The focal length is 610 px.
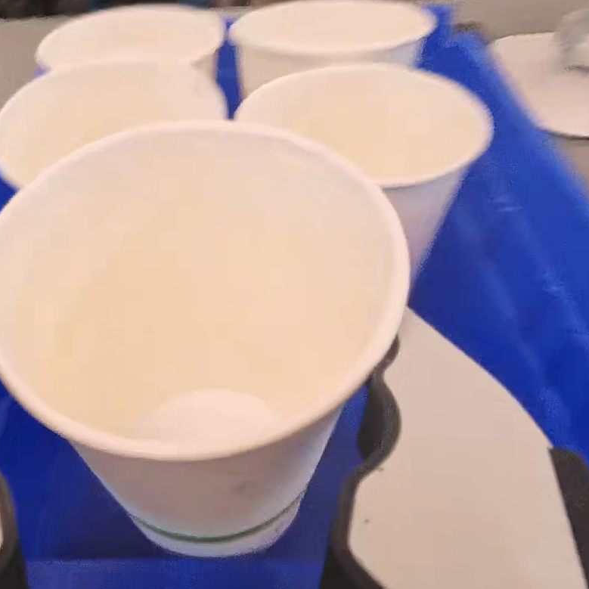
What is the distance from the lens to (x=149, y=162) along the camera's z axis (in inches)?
6.05

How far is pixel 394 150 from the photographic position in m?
0.238

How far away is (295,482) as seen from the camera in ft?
0.459

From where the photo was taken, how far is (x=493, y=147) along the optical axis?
0.923ft
